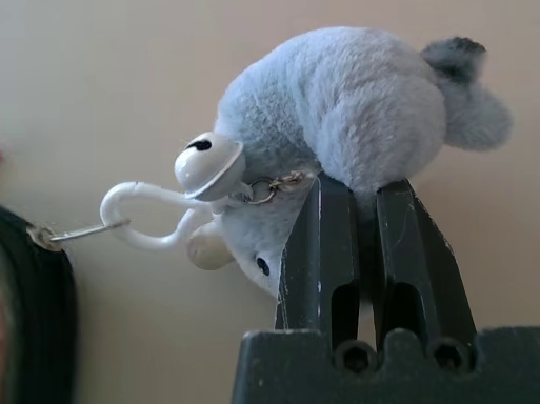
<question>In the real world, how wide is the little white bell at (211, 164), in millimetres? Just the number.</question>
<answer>21</answer>
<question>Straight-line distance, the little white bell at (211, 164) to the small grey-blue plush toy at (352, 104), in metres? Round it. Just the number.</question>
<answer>0.04</answer>
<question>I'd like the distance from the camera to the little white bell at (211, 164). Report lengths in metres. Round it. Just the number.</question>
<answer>0.12</answer>
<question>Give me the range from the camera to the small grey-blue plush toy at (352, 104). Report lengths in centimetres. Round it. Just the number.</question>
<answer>11</answer>
